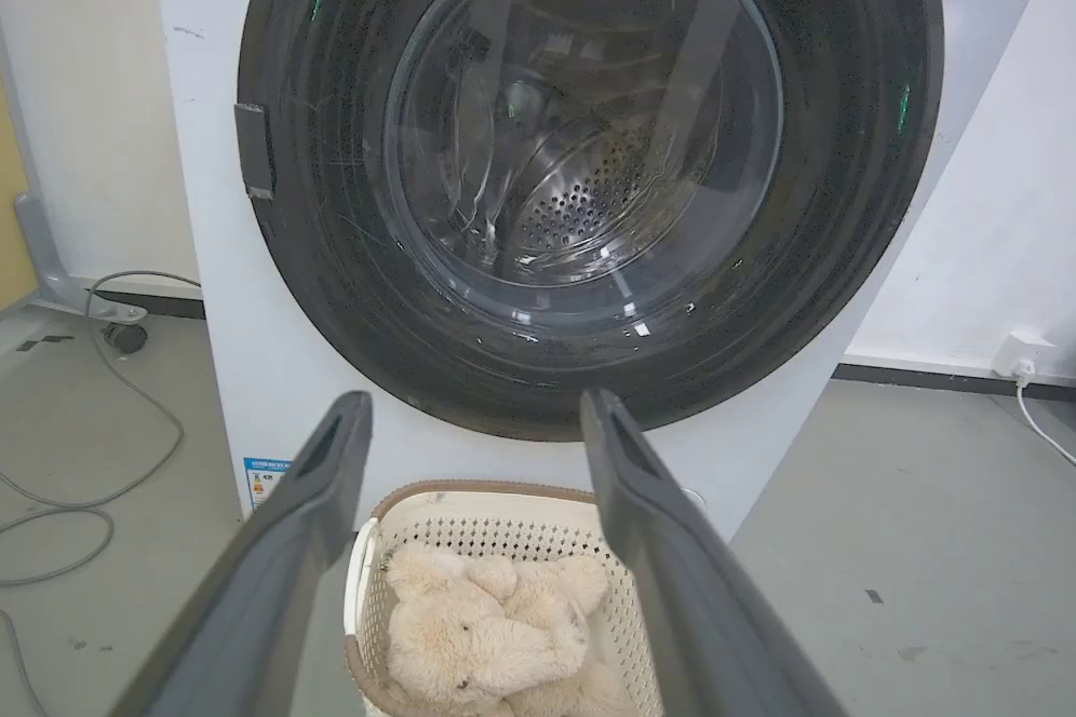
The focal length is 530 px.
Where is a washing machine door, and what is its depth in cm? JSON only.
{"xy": [859, 217], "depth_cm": 40.6}
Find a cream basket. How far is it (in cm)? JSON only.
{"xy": [373, 713], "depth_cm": 41.2}
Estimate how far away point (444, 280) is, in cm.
49.1
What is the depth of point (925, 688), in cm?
60.5
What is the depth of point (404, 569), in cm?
49.7
